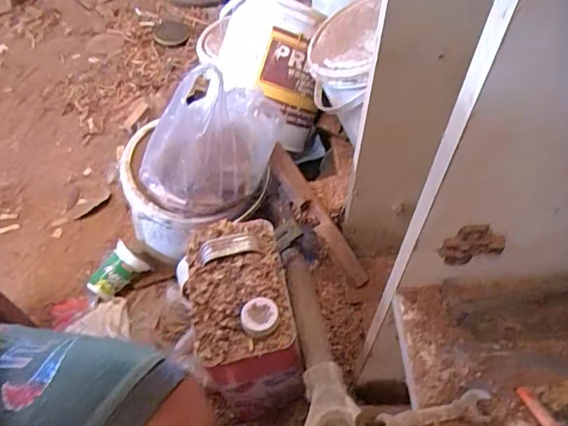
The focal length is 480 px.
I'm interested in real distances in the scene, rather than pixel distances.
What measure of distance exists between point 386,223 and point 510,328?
313 mm

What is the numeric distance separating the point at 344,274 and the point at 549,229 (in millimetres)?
388

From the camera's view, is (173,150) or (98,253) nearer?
(173,150)

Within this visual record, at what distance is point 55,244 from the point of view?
3.064ft

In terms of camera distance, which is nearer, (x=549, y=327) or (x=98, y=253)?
(x=549, y=327)

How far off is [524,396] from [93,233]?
0.822 metres

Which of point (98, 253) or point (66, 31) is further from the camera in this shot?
point (66, 31)

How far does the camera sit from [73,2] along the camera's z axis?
5.114 ft

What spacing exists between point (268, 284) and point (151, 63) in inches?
37.81

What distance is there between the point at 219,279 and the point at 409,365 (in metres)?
0.253

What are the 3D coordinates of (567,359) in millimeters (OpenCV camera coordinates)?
(227, 117, 366)

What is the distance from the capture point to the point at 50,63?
1.338 m

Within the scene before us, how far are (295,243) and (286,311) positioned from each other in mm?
192

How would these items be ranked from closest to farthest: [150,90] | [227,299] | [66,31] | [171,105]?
1. [227,299]
2. [171,105]
3. [150,90]
4. [66,31]

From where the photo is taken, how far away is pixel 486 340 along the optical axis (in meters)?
0.371

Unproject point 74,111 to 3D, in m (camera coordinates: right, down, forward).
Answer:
(-0.502, -0.244, 1.182)

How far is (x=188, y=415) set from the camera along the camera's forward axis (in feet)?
0.867

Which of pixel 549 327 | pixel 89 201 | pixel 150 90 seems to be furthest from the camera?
pixel 150 90

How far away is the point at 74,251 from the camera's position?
91.8 centimetres

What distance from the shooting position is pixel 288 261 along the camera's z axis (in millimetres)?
701

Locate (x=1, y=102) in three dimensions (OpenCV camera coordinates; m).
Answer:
(-0.683, -0.268, 1.204)

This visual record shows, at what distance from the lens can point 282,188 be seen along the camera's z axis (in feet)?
2.193

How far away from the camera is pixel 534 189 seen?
1.005 feet
